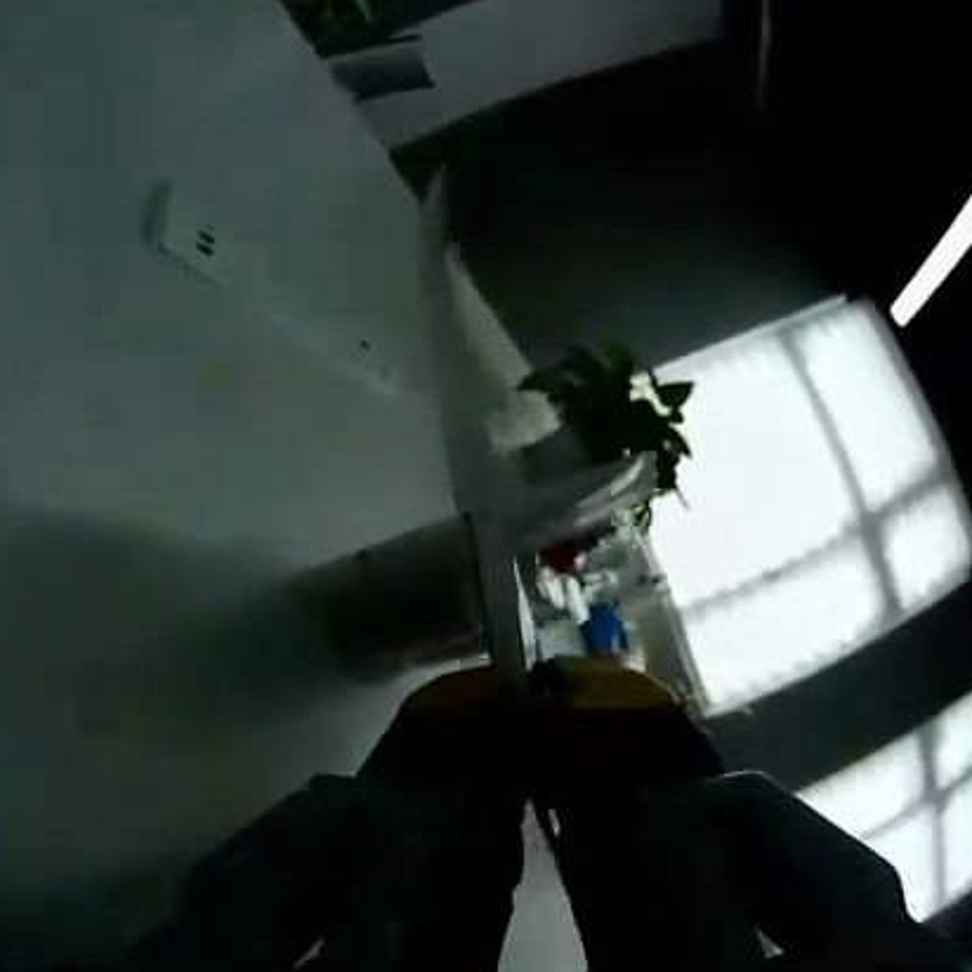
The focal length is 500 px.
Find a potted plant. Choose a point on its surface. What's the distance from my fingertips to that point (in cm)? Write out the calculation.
Where the fingertips would meet: pixel (534, 624), depth ≈ 12.4 cm
Potted plant: pixel (612, 402), depth ≈ 99.1 cm
Ahead = object depth − fingertip depth = 99.1 − 12.4 = 86.7 cm
Right of the fingertips ≈ 13.7 cm
Down from the fingertips ≈ -10.8 cm
Straight-line distance = √(ahead² + right² + down²) = √(86.7² + 13.7² + (-10.8)²) = 88.4 cm
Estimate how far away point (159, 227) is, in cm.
19.0
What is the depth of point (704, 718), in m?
2.076
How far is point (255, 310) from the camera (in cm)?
27.2
